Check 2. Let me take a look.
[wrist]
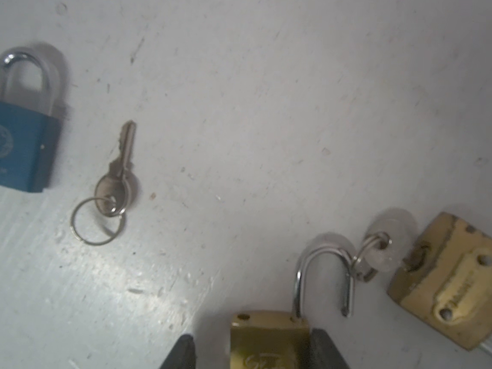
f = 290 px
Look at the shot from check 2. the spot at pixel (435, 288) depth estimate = 81 millimetres
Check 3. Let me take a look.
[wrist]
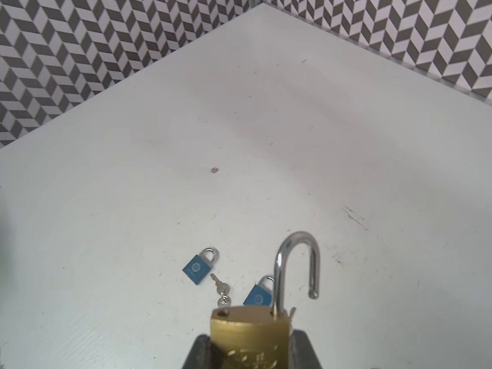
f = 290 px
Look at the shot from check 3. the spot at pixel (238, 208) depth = 380 millimetres
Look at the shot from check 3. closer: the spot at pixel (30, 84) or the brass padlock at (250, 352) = the brass padlock at (250, 352)
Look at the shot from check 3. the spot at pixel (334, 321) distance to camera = 288 millimetres
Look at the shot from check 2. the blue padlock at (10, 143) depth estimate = 89 millimetres
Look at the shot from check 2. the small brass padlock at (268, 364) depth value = 77 millimetres
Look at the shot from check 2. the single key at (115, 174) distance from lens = 95 millimetres
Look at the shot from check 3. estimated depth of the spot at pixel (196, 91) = 536 millimetres
